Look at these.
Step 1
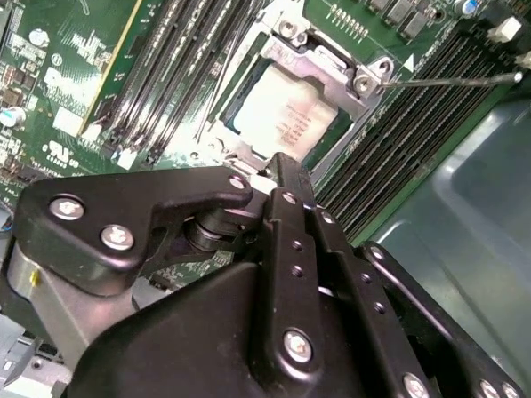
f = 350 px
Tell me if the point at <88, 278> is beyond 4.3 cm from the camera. yes
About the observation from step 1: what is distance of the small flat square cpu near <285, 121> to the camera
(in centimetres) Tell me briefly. Approximately 18.3 cm.
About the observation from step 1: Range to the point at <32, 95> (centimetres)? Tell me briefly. It's about 18.1 cm away.
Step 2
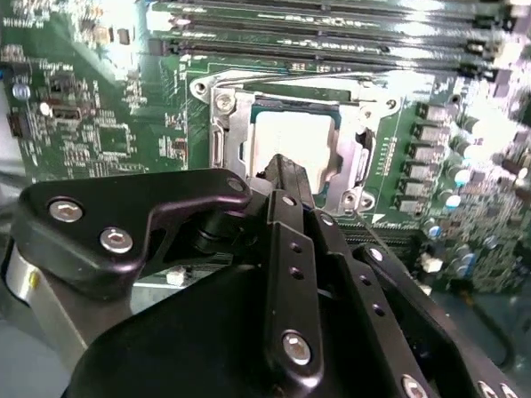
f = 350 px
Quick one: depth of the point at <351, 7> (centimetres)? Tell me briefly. 15.4 cm from the camera.
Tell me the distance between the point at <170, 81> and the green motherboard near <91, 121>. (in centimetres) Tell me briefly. Roughly 4.8 cm.
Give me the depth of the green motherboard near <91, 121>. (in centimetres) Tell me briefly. Somewhere near 17.9 cm.
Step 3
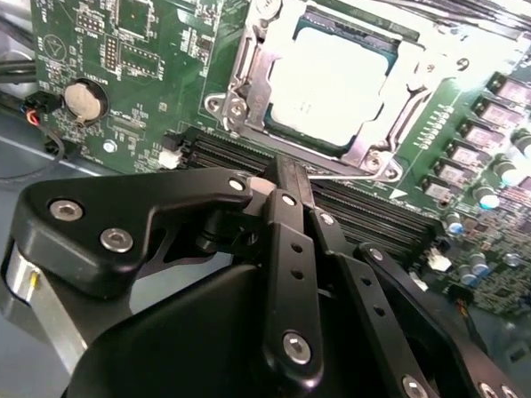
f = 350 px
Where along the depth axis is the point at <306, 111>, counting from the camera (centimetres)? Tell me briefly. Somewhere near 16.0 cm.
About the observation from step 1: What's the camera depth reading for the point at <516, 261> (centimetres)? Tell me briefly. I'd estimate 14.1 cm.
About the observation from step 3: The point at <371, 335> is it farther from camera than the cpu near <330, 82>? no
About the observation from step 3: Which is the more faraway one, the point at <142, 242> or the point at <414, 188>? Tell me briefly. The point at <414, 188>.
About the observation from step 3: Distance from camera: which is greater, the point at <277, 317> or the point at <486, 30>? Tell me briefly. Looks like the point at <486, 30>.
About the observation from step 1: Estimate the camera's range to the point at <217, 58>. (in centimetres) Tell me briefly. It's roughly 17.4 cm from the lens.
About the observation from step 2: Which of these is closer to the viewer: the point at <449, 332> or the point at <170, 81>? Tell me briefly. The point at <449, 332>, I think.
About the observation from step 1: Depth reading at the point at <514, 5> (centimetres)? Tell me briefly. That's 16.8 cm.
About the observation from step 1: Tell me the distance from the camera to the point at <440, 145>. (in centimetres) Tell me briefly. 19.6 cm or so.
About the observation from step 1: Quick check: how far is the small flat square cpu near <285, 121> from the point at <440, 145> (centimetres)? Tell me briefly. 8.8 cm or so.
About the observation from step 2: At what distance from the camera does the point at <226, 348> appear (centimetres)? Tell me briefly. It's 6.7 cm away.
